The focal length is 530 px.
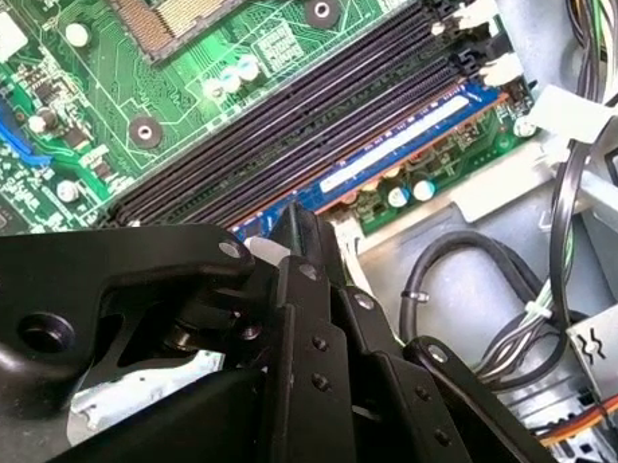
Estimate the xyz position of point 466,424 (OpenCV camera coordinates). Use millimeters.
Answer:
(31, 38, 104)

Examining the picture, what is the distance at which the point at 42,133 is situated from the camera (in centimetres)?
18.7

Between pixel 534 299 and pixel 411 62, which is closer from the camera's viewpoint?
pixel 411 62

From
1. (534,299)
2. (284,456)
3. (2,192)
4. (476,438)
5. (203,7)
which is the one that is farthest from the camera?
(534,299)

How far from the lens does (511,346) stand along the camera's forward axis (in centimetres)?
20.2

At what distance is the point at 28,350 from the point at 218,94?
140 mm

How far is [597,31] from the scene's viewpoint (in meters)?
0.178

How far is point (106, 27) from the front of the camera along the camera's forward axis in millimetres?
176

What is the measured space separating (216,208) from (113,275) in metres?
0.118

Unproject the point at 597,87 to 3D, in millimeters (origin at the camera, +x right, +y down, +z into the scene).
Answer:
(95, -48, 182)

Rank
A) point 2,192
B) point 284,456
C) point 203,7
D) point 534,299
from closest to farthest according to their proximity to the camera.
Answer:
point 284,456 → point 203,7 → point 2,192 → point 534,299

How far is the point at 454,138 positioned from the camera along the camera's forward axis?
20.2cm

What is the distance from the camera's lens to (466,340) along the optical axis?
0.254 metres

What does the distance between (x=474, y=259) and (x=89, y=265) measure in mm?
192

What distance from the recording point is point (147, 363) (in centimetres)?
10.1

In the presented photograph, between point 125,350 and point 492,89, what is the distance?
0.135m

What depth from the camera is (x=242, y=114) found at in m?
0.187

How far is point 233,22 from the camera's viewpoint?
0.587 feet

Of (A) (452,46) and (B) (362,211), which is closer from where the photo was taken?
(A) (452,46)

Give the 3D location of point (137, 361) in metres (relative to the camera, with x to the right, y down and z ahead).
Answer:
(-0.033, 0.025, 0.099)

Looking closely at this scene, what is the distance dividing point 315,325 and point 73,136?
0.445 ft

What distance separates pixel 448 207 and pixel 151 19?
0.135m

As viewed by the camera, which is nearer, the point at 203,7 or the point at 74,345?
the point at 74,345
